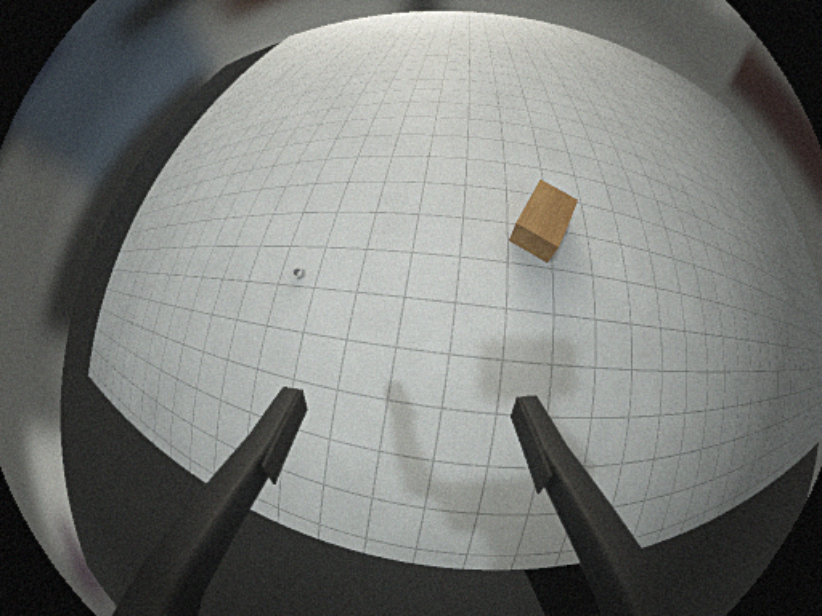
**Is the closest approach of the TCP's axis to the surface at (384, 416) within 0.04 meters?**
nope

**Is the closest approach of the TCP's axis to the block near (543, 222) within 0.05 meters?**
nope

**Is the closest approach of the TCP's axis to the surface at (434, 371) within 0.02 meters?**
nope

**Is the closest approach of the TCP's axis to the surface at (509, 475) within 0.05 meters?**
nope

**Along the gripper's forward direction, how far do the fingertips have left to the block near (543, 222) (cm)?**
Roughly 11.4 centimeters ahead of the tips.

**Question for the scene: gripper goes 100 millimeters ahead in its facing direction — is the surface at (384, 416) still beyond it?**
nope

